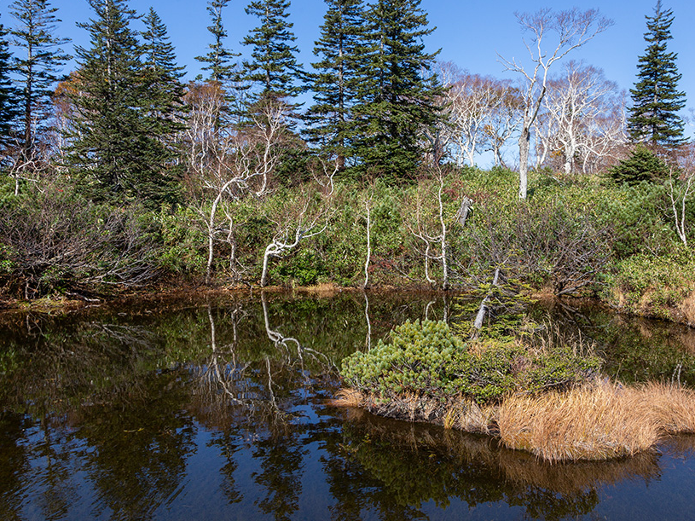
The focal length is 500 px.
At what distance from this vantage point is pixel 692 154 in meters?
33.6

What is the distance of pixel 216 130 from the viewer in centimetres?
3642

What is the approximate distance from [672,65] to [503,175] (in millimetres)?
13044

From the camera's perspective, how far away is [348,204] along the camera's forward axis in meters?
24.5

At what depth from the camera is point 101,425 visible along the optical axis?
759 cm

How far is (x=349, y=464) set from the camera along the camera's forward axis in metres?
6.24

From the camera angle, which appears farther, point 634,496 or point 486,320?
point 486,320

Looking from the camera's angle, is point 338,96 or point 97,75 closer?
point 97,75

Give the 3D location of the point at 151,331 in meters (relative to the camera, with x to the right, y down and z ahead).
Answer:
(-5.26, 1.92, 13.97)

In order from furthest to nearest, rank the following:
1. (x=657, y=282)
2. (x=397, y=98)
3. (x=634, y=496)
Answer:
(x=397, y=98) > (x=657, y=282) > (x=634, y=496)

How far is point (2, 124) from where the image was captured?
31.7m

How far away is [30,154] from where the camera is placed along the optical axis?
33.6 m

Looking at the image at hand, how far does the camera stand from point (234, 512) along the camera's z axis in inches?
208

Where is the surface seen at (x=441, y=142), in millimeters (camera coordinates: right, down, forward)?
(7901, -9830, 41475)

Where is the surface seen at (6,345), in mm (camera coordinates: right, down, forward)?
(-7966, 2011, 12412)

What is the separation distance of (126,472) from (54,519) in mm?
960

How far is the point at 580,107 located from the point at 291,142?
2460 cm

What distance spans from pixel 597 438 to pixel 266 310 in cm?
1234

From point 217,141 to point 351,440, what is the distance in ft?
104

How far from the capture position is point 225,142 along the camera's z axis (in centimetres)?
3281

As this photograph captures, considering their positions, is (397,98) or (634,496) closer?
(634,496)

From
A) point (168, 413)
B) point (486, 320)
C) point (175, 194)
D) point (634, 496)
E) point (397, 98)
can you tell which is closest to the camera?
point (634, 496)

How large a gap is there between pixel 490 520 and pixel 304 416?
3514mm
